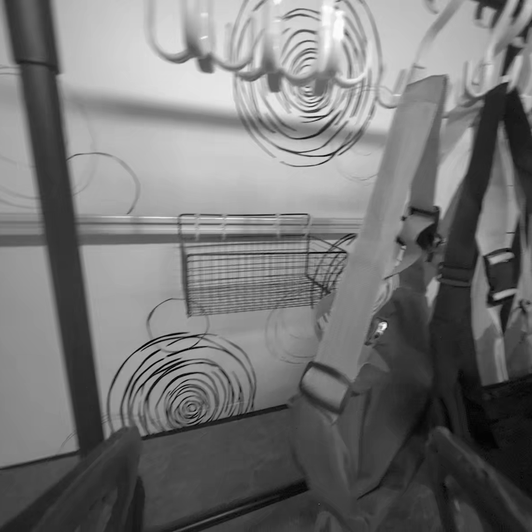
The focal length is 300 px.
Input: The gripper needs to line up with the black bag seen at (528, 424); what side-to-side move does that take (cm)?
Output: 27.5 cm to the right
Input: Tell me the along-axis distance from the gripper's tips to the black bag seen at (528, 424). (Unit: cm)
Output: 16.1 cm
